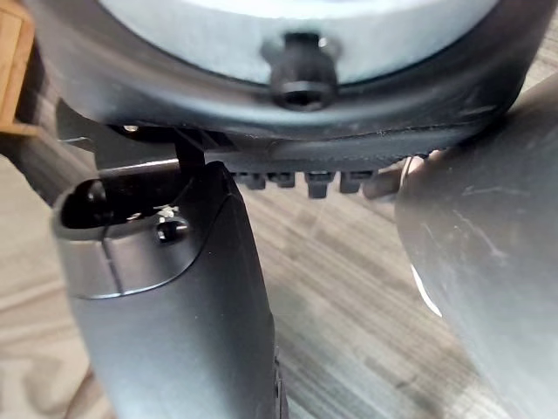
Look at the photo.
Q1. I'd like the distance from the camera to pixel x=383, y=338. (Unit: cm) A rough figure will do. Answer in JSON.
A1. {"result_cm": 62}

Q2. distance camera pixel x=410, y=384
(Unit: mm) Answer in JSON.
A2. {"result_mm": 605}

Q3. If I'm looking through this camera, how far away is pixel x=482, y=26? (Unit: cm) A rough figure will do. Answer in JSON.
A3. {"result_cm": 4}

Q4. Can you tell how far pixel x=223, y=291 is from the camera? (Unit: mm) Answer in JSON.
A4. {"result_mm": 58}

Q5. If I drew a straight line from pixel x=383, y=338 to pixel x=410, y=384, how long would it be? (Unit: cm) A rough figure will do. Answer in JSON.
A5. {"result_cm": 12}

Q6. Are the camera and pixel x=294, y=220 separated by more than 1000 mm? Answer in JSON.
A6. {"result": false}

